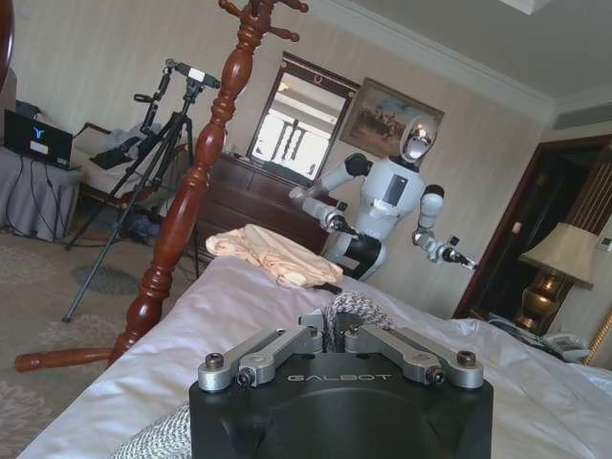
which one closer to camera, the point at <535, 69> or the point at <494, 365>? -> the point at <494, 365>
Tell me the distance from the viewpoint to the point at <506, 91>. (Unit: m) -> about 3.47 metres
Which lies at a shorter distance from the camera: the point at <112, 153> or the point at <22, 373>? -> the point at <22, 373>
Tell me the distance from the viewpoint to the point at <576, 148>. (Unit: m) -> about 3.05 metres
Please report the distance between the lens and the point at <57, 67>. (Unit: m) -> about 3.30 metres
